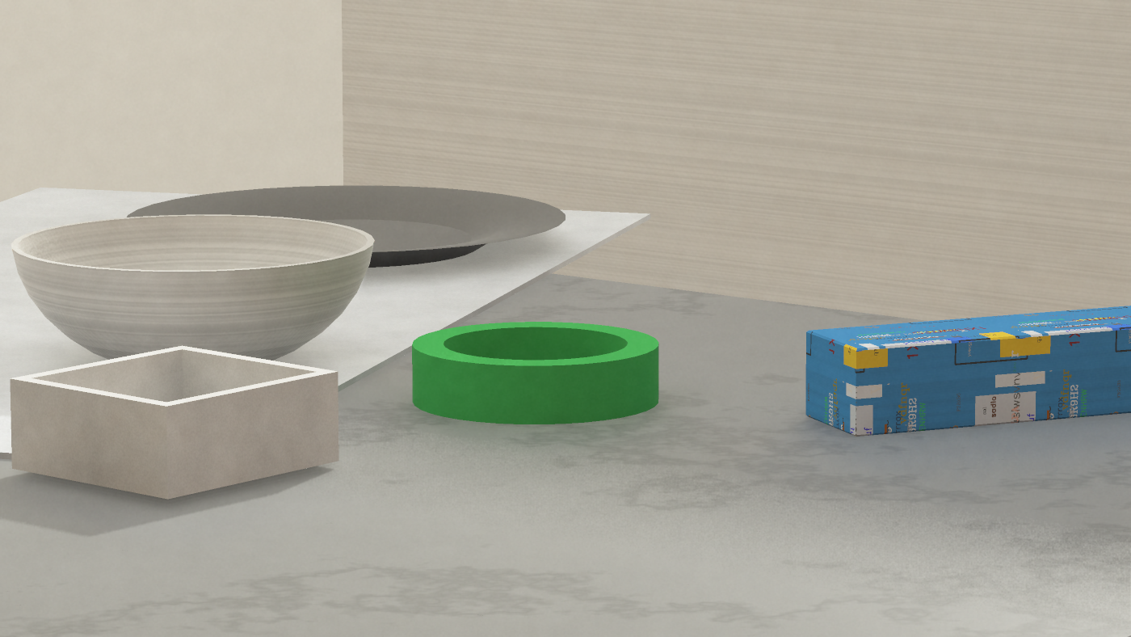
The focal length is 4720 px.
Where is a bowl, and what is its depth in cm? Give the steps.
Location: (194, 298)
Endpoints: (24, 286), (358, 287)
Size in the image = sqrt((358 - 24)^2 + (287 - 286)^2) = 334 px
Physical size ≈ 14.1 cm
Depth = focal length * physical size / size in the image = 4720 * 14.1 / 334 = 199.3 cm
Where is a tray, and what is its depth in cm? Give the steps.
Location: (179, 436)
Endpoints: (11, 425), (338, 418)
Size in the image = sqrt((338 - 11)^2 + (425 - 418)^2) = 327 px
Physical size ≈ 12.4 cm
Depth = focal length * physical size / size in the image = 4720 * 12.4 / 327 = 179.0 cm
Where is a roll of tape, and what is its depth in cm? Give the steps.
Location: (535, 373)
Endpoints: (412, 373), (657, 373)
Size in the image = 657 - 412 = 245 px
Physical size ≈ 10.0 cm
Depth = focal length * physical size / size in the image = 4720 * 10.0 / 245 = 192.7 cm
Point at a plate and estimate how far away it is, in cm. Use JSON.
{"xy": [387, 216], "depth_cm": 238.9}
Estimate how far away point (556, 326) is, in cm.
198.3
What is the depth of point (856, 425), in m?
1.872
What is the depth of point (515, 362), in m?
1.901
